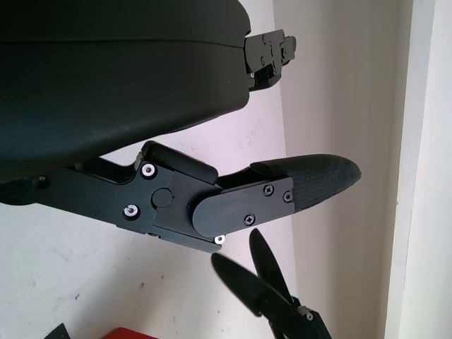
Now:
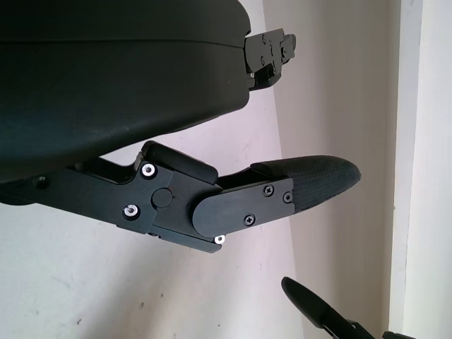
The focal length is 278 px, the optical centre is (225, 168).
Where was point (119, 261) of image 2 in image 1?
[119, 238]
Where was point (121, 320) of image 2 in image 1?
[120, 299]
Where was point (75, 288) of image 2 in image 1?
[74, 262]
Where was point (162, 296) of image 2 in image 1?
[162, 277]
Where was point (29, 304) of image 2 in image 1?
[26, 274]
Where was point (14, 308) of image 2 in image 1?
[10, 276]
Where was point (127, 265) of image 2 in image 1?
[128, 242]
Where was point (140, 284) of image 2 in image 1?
[141, 263]
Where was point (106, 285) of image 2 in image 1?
[106, 262]
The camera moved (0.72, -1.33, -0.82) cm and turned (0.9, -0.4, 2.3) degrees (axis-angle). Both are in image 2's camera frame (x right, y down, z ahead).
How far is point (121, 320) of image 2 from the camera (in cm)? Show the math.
Same point in image 1: (120, 299)
Lens distortion: small
Without the rotation = (120, 299) rotated by (-0.9, 0.4, -2.3) degrees = (127, 308)
Shift in y = 308 - 320 = -12 px
Pixels from centre = 308 - 168 = 140 px
Depth = (focal length * move down - pixels from centre * move ahead) / shift = (278 * (-1.33) - 140 * (-0.82)) / (-12) = (-369.74 - (-114.8)) / (-12) = -254.94 / (-12) = 21.2 cm
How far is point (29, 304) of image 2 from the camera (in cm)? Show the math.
Same point in image 1: (26, 274)
Lens distortion: small
Without the rotation = (26, 274) rotated by (-0.9, 0.4, -2.3) degrees = (32, 286)
Shift in y = 286 - 304 = -18 px
Pixels from centre = 286 - 168 = 118 px
Depth = (focal length * move down - pixels from centre * move ahead) / shift = (278 * (-1.33) - 118 * (-0.82)) / (-18) = (-369.74 - (-96.76)) / (-18) = -272.98 / (-18) = 15.2 cm
